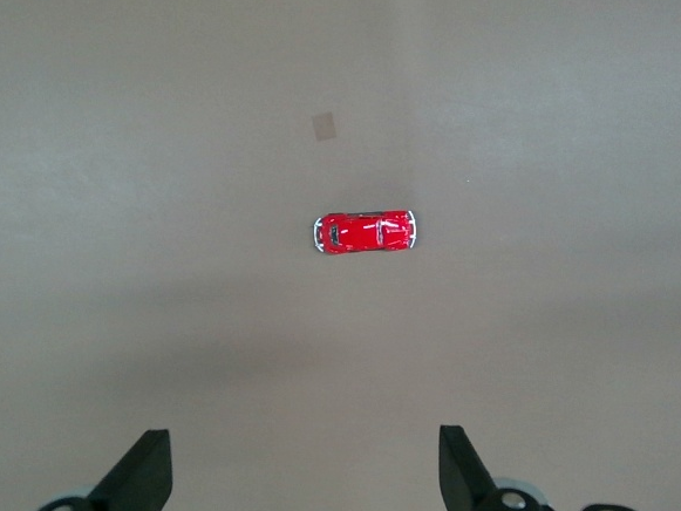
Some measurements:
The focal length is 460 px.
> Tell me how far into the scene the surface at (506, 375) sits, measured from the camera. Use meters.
~0.559 m
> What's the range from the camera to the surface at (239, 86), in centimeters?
~51.7 cm
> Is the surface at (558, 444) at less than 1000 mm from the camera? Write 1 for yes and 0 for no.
1
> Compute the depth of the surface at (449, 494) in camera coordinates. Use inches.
~5.2 in
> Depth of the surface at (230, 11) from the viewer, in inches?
~19.9 in
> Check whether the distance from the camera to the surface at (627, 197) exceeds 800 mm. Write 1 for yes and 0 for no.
0
